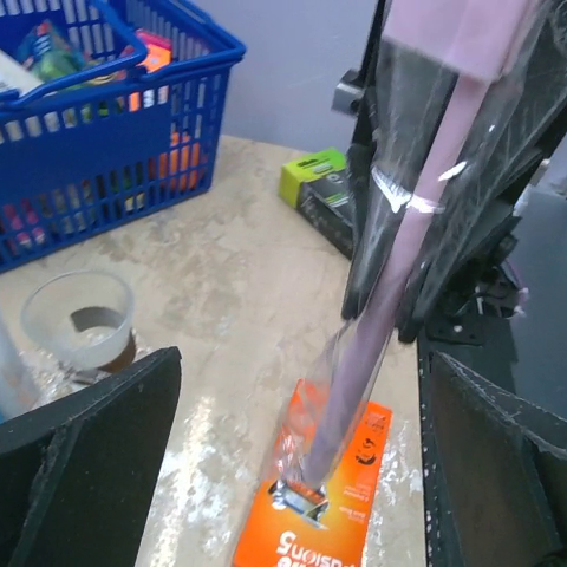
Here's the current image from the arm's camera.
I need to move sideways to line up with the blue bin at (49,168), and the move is 0.267 m left.
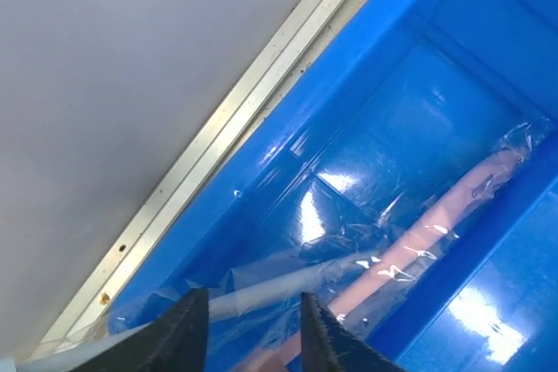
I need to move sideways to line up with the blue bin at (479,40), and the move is 0.095 m right.
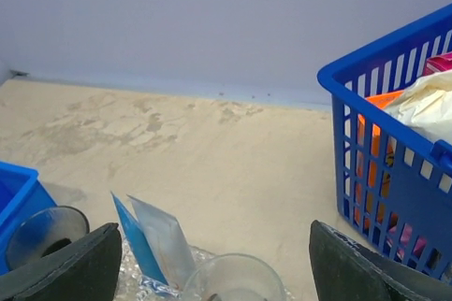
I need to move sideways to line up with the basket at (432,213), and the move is 0.172 m right.
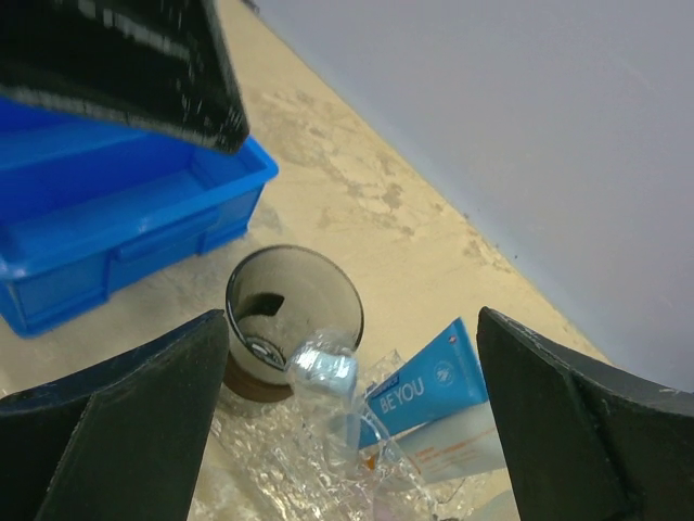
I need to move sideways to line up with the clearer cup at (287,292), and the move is 0.044 m left.
